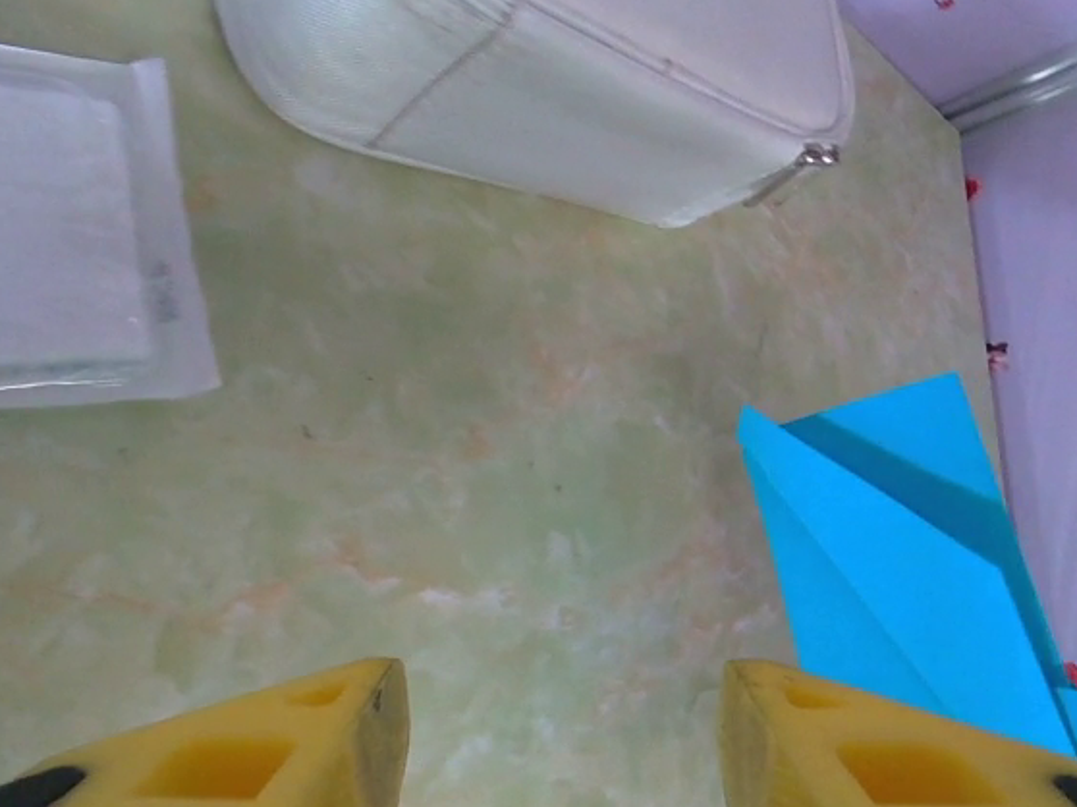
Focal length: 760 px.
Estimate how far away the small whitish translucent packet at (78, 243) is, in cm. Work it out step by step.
Actual size ≈ 9.7 cm
Opposite edges: (78, 58), (78, 404)
Apparent size = 404 - 58 = 346 px
Distance from the camera = focal length * actual size / apparent size = 760 * 9.7 / 346 = 21.3 cm
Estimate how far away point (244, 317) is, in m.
0.234
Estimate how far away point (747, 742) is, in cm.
8.5
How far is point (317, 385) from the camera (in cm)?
24.6
